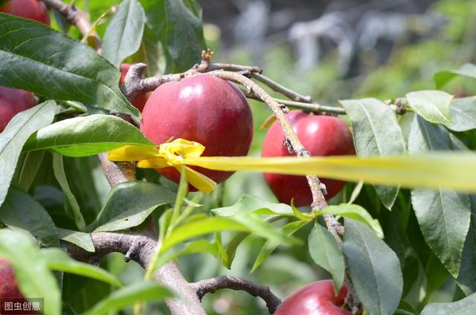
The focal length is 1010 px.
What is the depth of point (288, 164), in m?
0.471
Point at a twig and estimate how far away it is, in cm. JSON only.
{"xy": [302, 105], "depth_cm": 70.9}
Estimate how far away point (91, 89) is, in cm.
62.3
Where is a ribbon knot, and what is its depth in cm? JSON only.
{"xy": [167, 159], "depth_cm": 59.8}
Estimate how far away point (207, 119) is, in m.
0.608
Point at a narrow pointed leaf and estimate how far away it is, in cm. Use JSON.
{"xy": [439, 203], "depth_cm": 63.7}
